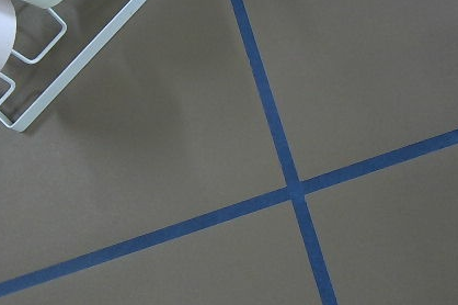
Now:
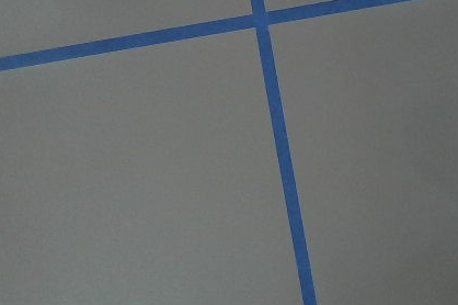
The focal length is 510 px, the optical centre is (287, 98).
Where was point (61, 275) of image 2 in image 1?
out of view
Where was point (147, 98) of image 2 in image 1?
[187, 292]
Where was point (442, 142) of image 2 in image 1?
out of view
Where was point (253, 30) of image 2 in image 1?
[289, 202]
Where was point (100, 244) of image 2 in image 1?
out of view
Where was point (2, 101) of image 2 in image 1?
out of view
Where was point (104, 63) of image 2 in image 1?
[143, 259]
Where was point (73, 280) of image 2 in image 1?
out of view
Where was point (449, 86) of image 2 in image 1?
out of view
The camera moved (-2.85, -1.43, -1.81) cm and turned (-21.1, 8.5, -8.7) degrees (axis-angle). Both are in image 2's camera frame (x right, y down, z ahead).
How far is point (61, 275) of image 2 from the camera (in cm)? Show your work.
Match in image 1: out of view, so can't triangulate
Estimated depth ~ 38.7 cm
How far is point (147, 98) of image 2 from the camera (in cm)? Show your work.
Match in image 1: (187, 292)
Lens distortion: small
Corrected for the turn = (187, 292) rotated by (21.1, -8.5, 8.7) degrees = (100, 77)
Shift in x = 100 - 147 = -47 px
Pixels from centre = 100 - 287 = -187 px
Depth = (focal length * move right - pixels from centre * move ahead) / shift = (510 * (-2.85) - (-187) * (-1.81)) / (-47) = (-1453.5 - 338.47) / (-47) = -1791.97 / (-47) = 38.1 cm
